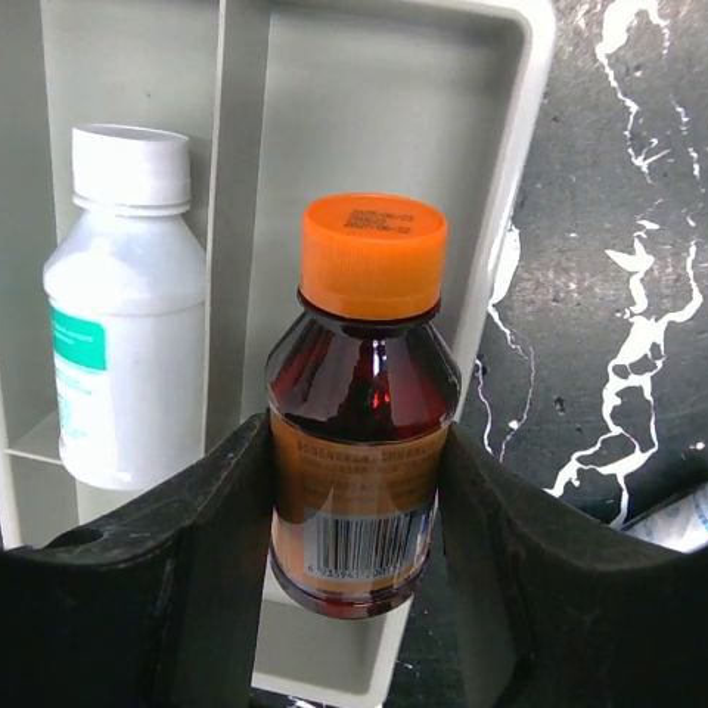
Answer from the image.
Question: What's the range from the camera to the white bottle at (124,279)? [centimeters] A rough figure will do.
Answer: 15 centimeters

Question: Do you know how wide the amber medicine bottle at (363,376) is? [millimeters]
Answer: 38 millimeters

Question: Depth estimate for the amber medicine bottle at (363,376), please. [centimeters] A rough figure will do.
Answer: 11 centimeters

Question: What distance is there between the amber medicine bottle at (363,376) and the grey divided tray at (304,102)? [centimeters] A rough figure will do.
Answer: 9 centimeters

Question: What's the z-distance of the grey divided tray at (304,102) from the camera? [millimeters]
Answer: 161 millimeters

